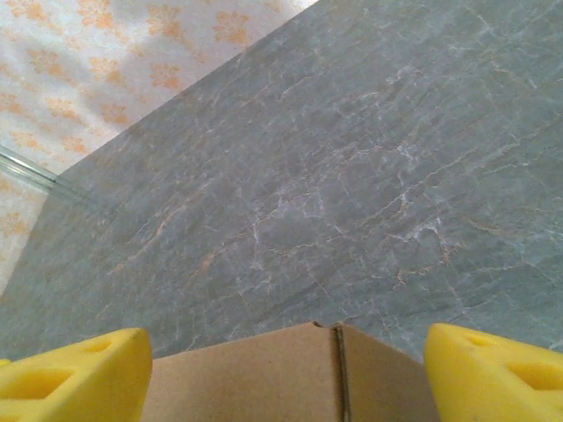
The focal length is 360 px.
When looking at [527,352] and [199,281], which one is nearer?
[527,352]

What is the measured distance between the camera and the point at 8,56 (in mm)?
556

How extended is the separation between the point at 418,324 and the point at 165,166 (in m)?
0.40

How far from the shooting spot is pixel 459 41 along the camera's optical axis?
290mm

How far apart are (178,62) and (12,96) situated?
0.32 meters

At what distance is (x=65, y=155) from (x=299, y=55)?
1.900 feet

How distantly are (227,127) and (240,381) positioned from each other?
1.259ft

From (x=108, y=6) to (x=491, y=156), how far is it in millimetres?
516

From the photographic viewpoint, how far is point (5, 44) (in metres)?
0.54

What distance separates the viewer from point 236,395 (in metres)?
0.10

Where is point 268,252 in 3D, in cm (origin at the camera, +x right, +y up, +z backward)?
(-1.1, -3.6, -30.8)

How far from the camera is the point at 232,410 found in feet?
0.32

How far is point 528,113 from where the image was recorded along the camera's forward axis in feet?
0.75

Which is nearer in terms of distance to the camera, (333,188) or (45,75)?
(333,188)

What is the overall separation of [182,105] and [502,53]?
0.45 m

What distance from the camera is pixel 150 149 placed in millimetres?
561

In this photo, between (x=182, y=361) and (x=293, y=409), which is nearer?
(x=293, y=409)

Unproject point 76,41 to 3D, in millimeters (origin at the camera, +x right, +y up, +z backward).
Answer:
(-307, 255, -529)

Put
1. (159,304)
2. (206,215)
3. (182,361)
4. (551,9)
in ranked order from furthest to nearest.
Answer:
(206,215) > (159,304) > (551,9) > (182,361)

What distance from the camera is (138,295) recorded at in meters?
0.39

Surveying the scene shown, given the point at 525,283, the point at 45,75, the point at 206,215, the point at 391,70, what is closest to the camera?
the point at 525,283

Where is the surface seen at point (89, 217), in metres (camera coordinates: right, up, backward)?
(-0.314, -0.011, -0.581)

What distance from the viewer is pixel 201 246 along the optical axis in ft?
1.21
